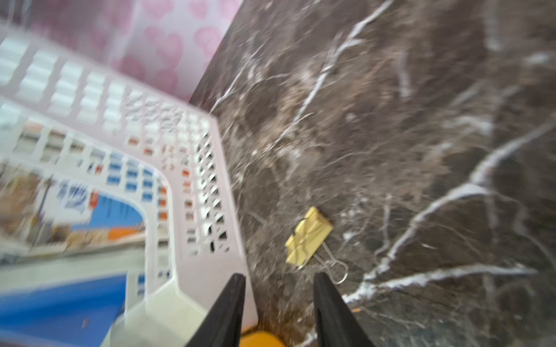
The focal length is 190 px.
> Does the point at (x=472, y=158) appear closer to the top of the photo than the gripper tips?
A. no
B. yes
B.
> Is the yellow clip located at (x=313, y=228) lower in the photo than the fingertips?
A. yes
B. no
B.
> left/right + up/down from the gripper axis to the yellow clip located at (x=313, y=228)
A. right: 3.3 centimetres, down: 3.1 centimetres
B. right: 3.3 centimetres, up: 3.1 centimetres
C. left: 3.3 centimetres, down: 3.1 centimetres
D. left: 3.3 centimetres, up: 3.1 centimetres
A.
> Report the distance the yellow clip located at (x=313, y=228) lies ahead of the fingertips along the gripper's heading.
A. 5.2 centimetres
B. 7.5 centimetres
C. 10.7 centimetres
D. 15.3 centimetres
B.
